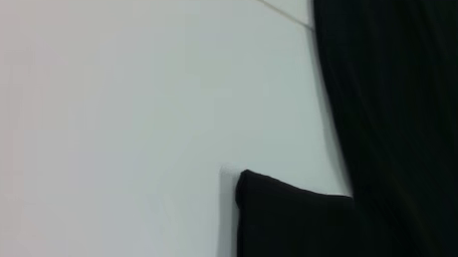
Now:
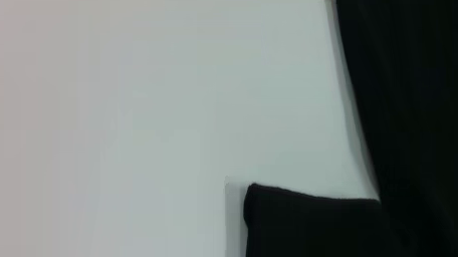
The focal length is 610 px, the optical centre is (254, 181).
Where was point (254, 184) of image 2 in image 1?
[247, 170]
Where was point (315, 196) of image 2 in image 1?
[298, 190]
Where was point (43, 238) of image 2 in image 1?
[60, 194]
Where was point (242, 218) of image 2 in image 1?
[234, 201]
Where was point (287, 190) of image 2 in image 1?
[275, 180]
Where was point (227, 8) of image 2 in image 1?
[221, 23]
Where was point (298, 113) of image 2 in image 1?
[283, 119]
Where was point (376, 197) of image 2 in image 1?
[350, 195]
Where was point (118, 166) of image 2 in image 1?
[126, 142]
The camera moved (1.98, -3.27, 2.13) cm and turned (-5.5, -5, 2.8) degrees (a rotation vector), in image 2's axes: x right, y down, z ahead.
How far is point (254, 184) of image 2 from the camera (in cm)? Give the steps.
In image 1: (247, 170)
Lens distortion: small
Corrected for the turn = (247, 170) rotated by (5.5, 5, -2.8) degrees = (298, 110)
Disparity in y = 110 − 184 = -74 px
Pixels from centre = 110 − 181 = -71 px
Depth = (focal length × move down − pixels from centre × move ahead) ÷ disparity = (610 × (-3.27) − (-71) × 2.13) ÷ (-74) = (-1994.7 − (-151.23)) ÷ (-74) = -1843.47 ÷ (-74) = 24.9 cm
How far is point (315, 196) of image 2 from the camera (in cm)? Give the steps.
In image 1: (298, 190)
Lens distortion: small
Corrected for the turn = (298, 190) rotated by (5.5, 5, -2.8) degrees = (351, 128)
Disparity in y = 128 − 196 = -68 px
Pixels from centre = 128 − 181 = -53 px
Depth = (focal length × move down − pixels from centre × move ahead) ÷ disparity = (610 × (-3.27) − (-53) × 2.13) ÷ (-68) = (-1994.7 − (-112.89)) ÷ (-68) = -1881.81 ÷ (-68) = 27.7 cm
